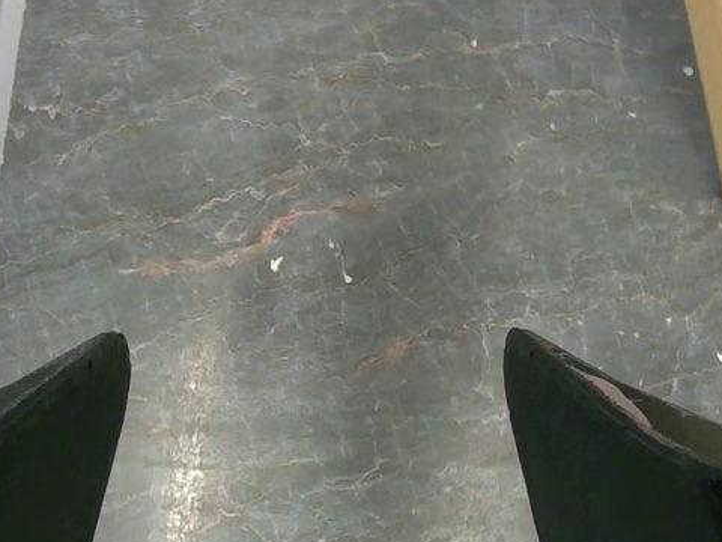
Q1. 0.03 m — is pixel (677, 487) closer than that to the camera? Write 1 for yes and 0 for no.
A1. 0

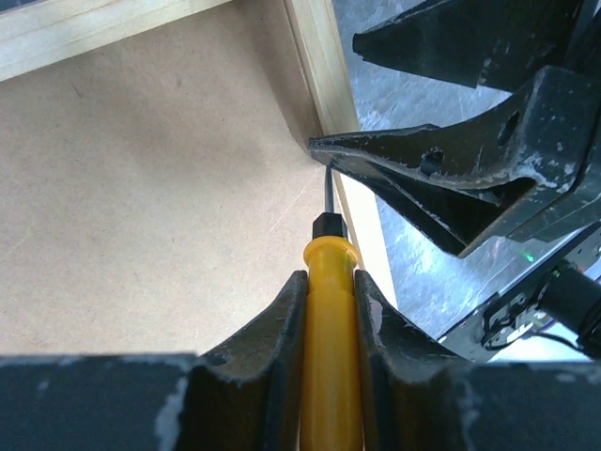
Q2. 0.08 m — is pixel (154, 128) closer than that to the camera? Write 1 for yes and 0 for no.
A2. 0

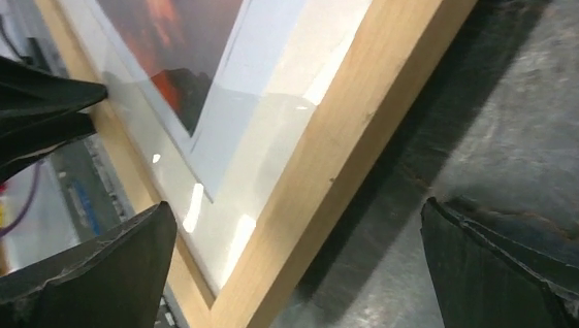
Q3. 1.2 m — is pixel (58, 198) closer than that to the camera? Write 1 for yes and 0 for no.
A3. 1

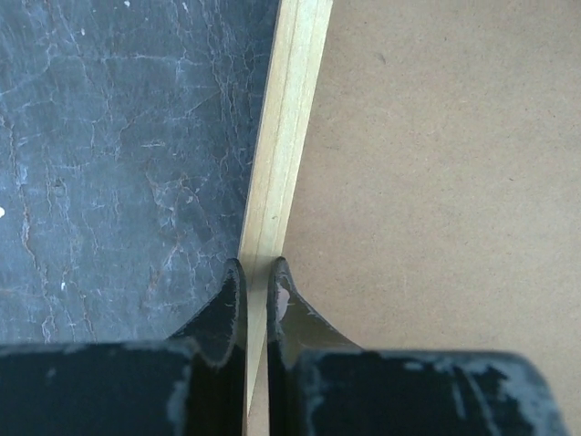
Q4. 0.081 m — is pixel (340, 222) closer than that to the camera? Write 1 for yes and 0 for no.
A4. 0

